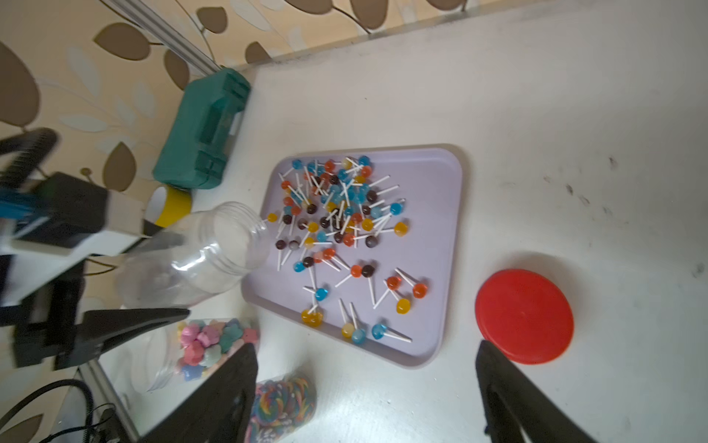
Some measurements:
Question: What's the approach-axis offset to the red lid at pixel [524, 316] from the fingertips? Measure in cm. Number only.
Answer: 7.8

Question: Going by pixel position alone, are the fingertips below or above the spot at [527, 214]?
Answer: below

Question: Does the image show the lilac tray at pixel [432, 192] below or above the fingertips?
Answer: above

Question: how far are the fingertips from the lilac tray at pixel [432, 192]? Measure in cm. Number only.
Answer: 21.8

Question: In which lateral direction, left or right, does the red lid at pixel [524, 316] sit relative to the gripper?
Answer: right

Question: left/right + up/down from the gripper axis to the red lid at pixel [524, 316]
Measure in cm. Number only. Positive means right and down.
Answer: 12.6, 6.2

